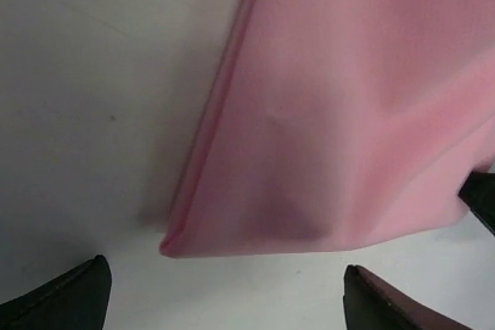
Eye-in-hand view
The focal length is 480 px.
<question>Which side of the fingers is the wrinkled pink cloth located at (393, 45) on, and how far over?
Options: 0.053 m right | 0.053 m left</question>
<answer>0.053 m right</answer>
